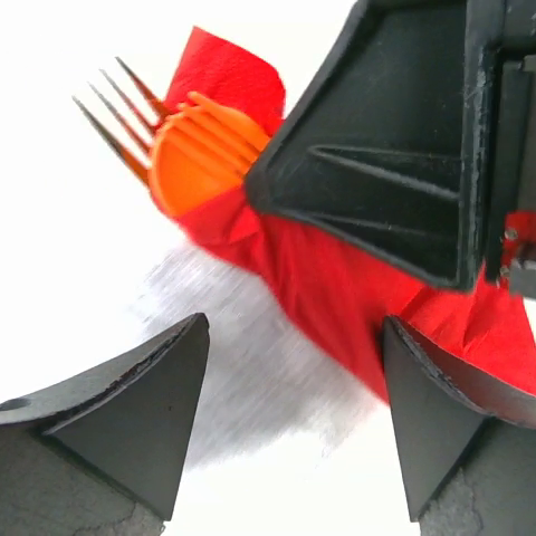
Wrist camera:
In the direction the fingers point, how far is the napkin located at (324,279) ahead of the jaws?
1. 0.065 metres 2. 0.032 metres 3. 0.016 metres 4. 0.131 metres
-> 3.
